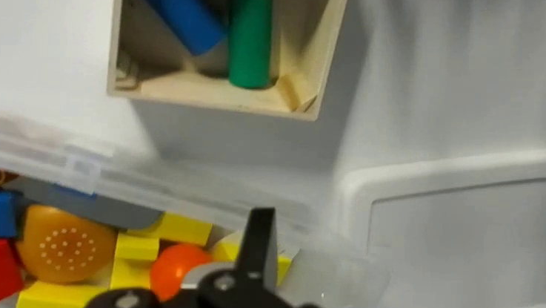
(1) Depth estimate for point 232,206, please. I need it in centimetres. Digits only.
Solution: 43.3
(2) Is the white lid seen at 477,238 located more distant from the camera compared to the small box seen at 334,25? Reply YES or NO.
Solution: YES
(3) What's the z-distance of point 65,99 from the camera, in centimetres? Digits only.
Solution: 38.7
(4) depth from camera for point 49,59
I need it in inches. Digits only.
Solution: 14.7
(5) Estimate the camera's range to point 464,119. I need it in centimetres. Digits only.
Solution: 45.7
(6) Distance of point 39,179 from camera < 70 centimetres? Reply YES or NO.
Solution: YES
